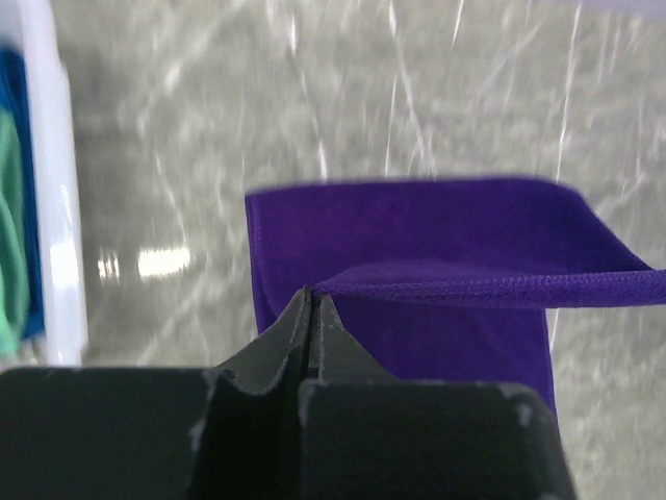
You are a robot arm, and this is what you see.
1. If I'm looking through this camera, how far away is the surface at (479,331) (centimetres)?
36.9 cm.
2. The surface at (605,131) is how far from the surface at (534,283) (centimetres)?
36.4 cm.
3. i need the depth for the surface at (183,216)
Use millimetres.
312 mm.
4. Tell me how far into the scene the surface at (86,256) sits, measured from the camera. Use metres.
0.290 m.
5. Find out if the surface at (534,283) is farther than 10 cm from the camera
Yes.
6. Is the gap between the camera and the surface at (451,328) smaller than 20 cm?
No.
